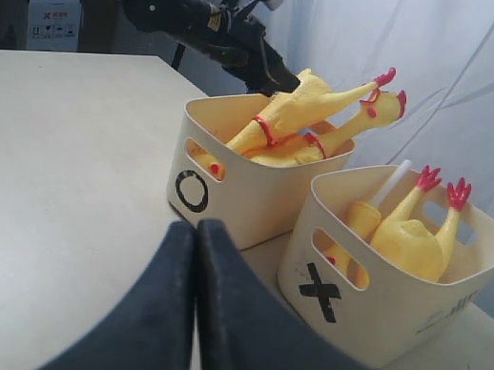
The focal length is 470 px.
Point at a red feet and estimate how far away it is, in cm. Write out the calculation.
Position in the image: (459, 194)
Edges: (450, 206), (464, 180)
Size in pixels = √((464 - 450)² + (206 - 180)²) = 30 px
Actual size ≈ 4.1 cm
Distance from the camera = focal length × actual size / size in pixels = 470 × 4.1 / 30 = 64.2 cm
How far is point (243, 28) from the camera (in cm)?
52.7
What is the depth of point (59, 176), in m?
0.655
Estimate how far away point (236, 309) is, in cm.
7.7
